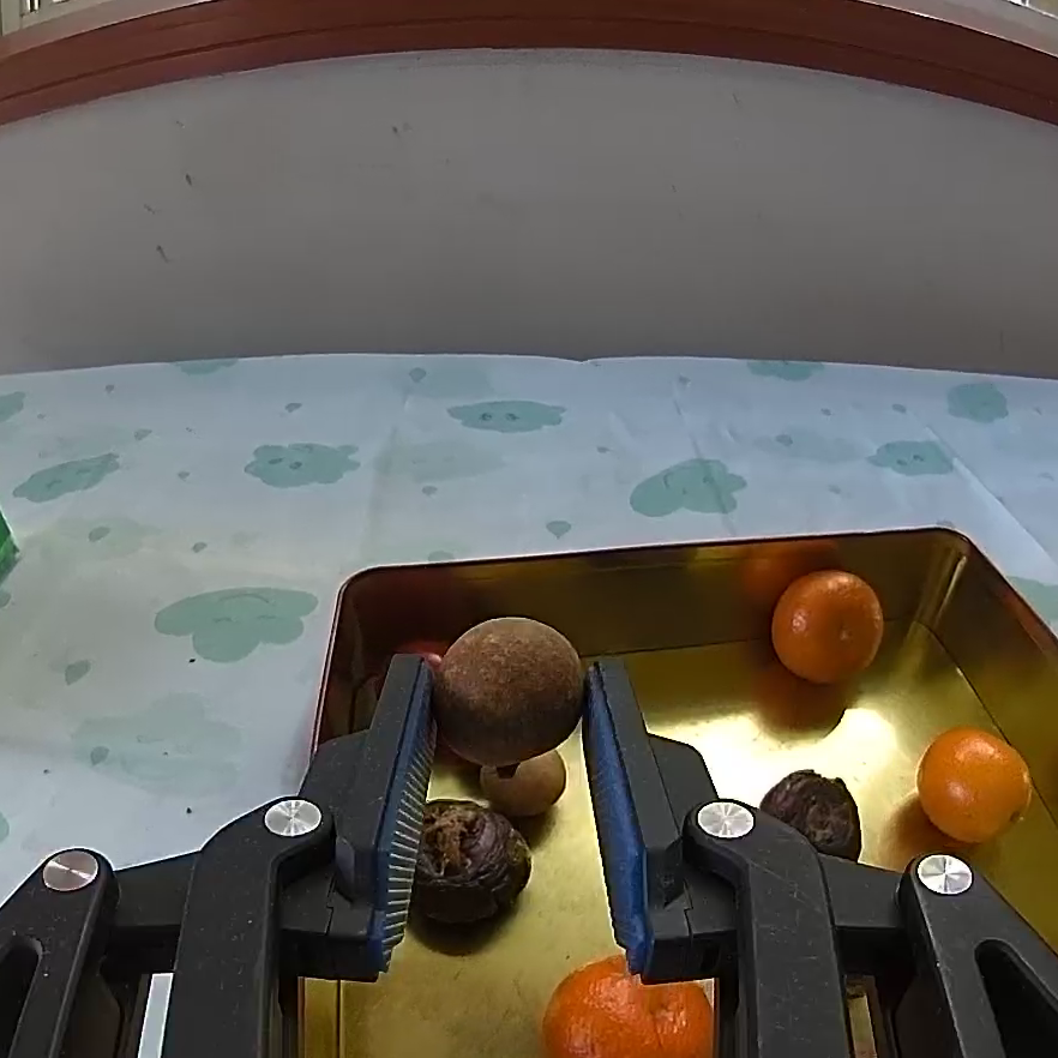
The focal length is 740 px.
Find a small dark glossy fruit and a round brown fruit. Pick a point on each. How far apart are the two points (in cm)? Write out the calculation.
Small dark glossy fruit: pixel (472, 867), depth ≈ 17.4 cm
Round brown fruit: pixel (511, 672), depth ≈ 11.2 cm
Difference across the image ≈ 7.1 cm
Depth difference = 17.4 - 11.2 = 6.2 cm
Distance = √(difference across the image² + depth difference²) = √(7.1² + 6.2²) = 9.4 cm
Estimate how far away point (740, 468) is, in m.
0.39
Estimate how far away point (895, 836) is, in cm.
19.5
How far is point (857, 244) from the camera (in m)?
0.56
